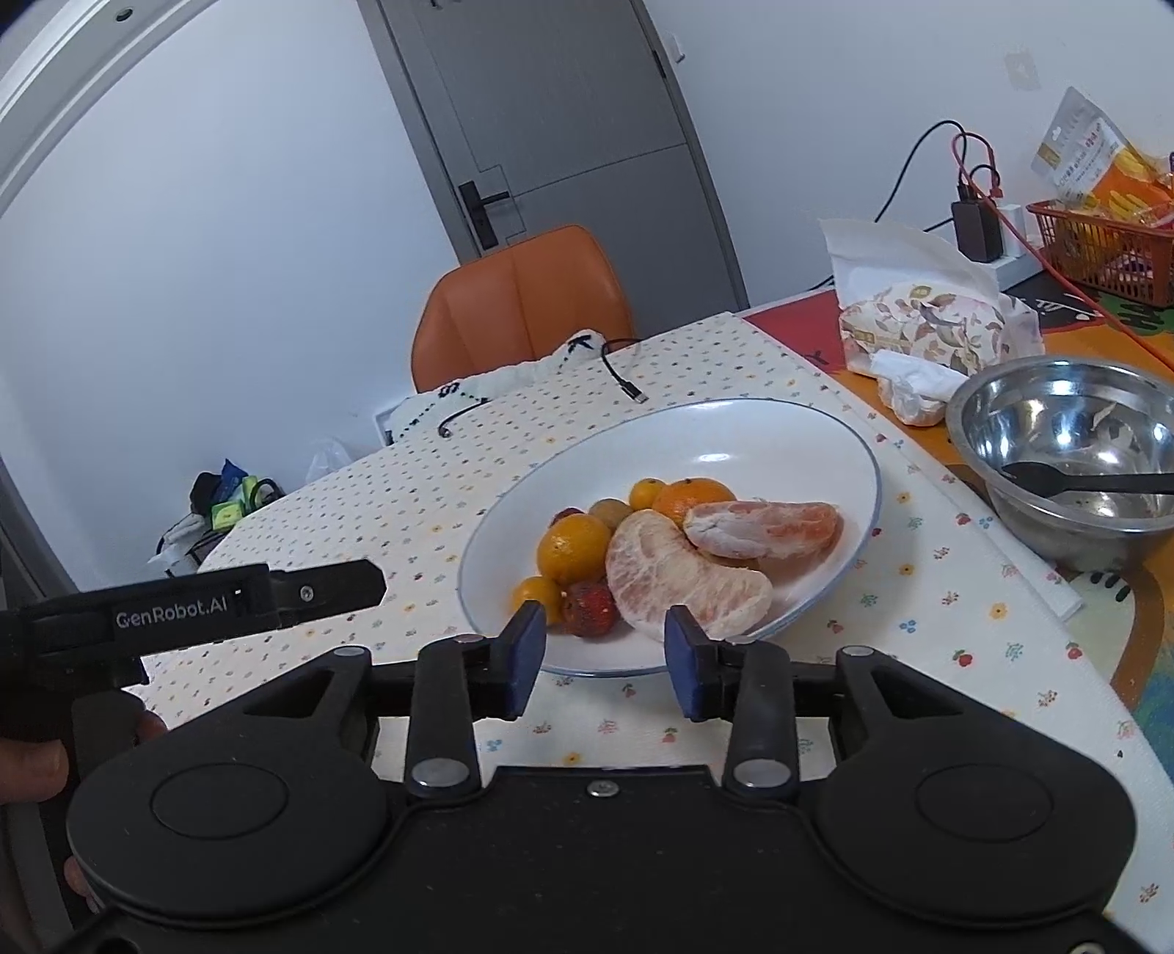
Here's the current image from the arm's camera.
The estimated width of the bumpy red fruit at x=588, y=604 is 1.0 inches.
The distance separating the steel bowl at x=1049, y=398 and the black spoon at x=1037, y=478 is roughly 1.8 inches.
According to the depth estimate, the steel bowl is 8.3 inches from the camera.
